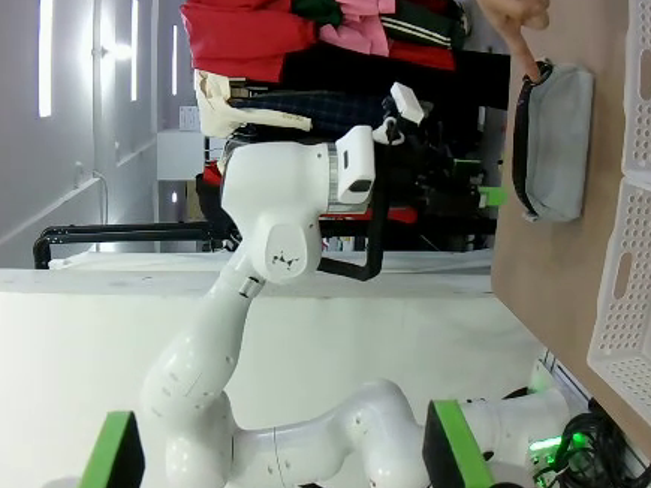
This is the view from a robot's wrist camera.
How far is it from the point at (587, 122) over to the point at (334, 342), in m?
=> I get 1.32 m.
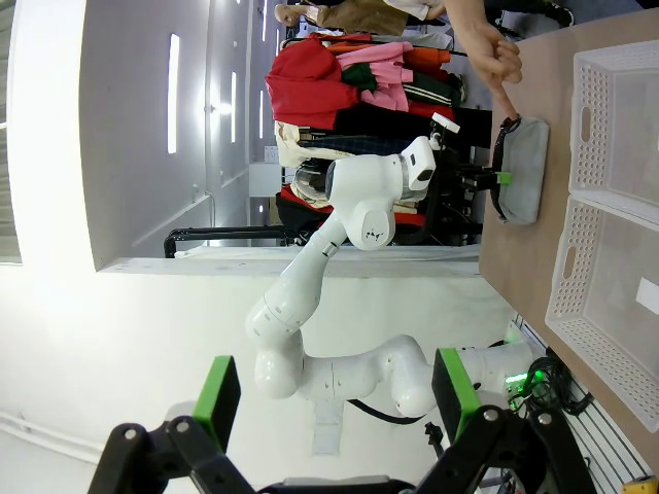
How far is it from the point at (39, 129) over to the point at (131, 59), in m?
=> I get 0.90 m.
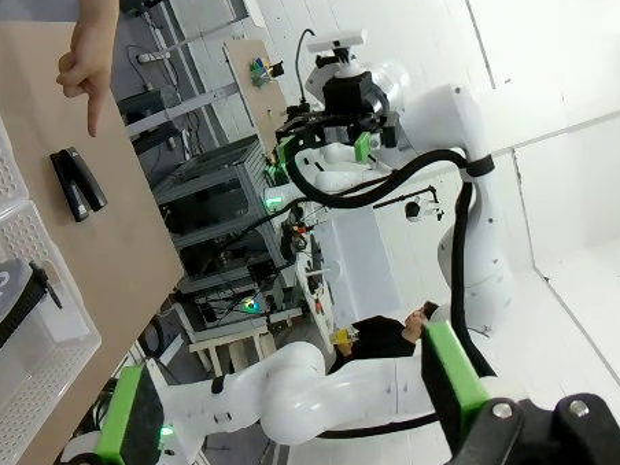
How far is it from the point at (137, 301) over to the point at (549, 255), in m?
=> I get 4.36 m.
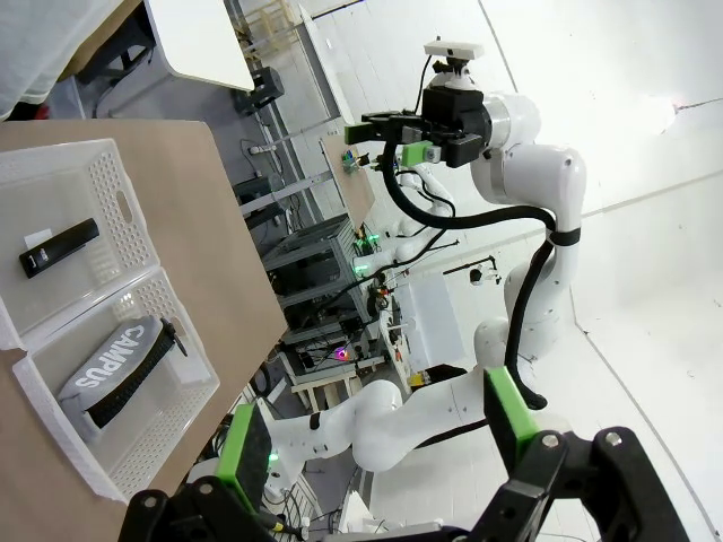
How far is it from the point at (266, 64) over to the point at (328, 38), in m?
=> I get 0.65 m.
